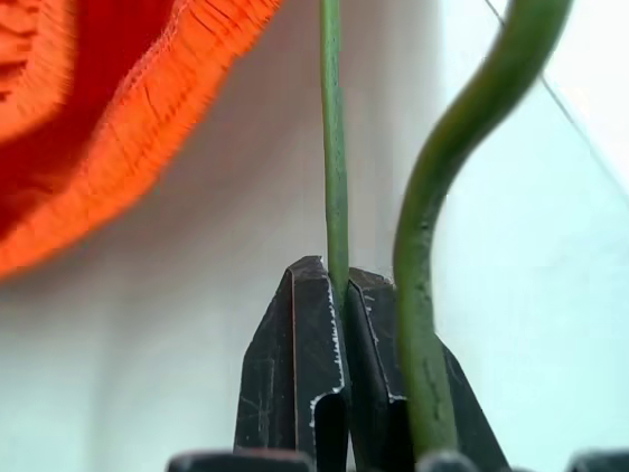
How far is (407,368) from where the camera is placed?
0.196 feet

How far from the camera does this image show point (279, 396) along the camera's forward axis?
6.0 cm

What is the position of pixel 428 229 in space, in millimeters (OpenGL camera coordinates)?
(16, 1, -64)

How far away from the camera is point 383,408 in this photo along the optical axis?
58 mm

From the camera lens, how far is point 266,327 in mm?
70

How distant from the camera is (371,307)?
0.230 ft

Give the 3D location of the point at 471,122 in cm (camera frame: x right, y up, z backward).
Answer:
(2.4, 1.7, -6.7)

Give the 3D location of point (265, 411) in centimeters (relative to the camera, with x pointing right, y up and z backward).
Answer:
(-0.7, -2.4, -5.9)

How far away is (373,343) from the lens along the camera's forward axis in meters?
0.064

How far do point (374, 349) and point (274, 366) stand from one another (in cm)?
1.5

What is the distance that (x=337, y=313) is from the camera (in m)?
0.070

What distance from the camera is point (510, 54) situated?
0.062m

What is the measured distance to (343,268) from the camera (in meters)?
0.084
